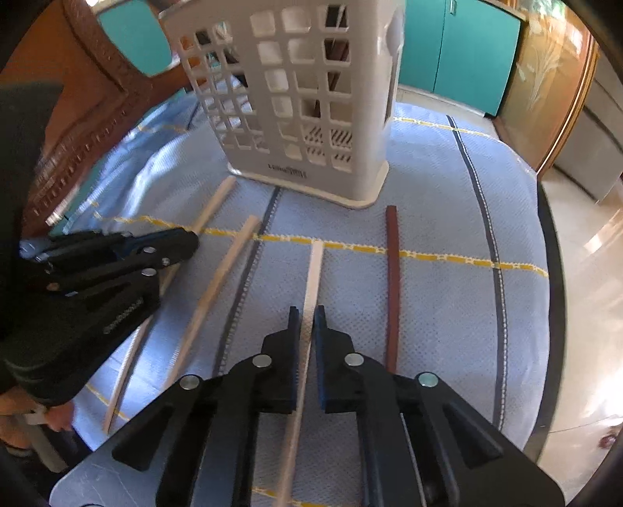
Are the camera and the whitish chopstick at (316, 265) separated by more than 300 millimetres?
No.
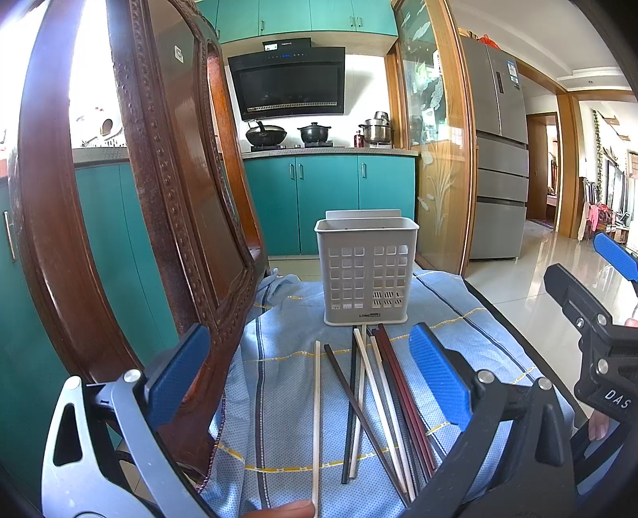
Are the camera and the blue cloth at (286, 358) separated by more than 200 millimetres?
Yes.
